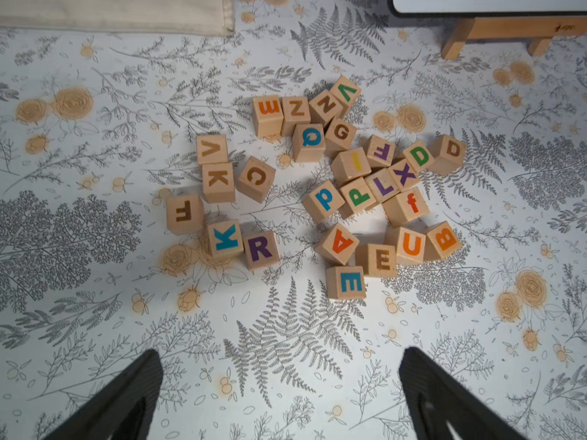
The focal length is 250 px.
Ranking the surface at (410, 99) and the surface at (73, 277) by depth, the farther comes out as the surface at (410, 99).
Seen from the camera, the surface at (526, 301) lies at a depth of 31 centimeters.
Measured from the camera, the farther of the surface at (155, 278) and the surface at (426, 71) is the surface at (426, 71).
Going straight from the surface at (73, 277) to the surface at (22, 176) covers 11 centimeters.
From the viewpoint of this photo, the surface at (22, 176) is 23 centimeters away.
